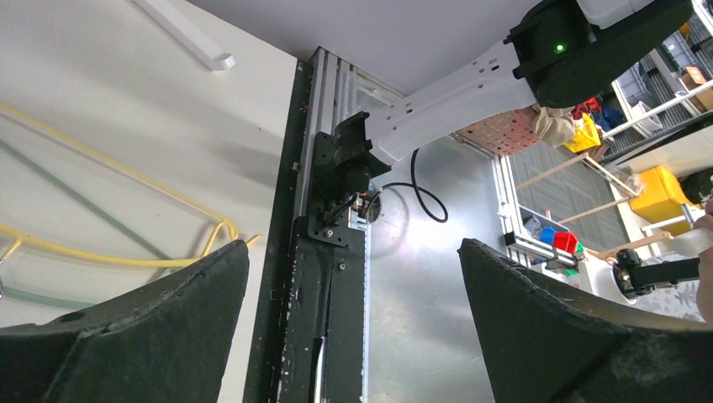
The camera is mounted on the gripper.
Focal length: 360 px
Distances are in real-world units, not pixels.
Input: how far apart the spot at pixel column 212, row 100 and the spot at pixel column 28, row 303
Reply in plain English.
Output: The distance from the spot at pixel column 212, row 100 to the spot at pixel column 28, row 303 is 33.4 cm.
Input: Length of the straight line joining the spot at pixel column 198, row 287 and the spot at pixel column 609, row 200? Reply in plain English.
Output: The distance separating the spot at pixel column 198, row 287 and the spot at pixel column 609, row 200 is roughly 431.2 cm.
Input: Which has more distance from the camera: the spot at pixel column 212, row 100 or the spot at pixel column 198, row 287? Reply in plain English.
Output: Looking at the spot at pixel column 198, row 287 and the spot at pixel column 212, row 100, the one further back is the spot at pixel column 212, row 100.
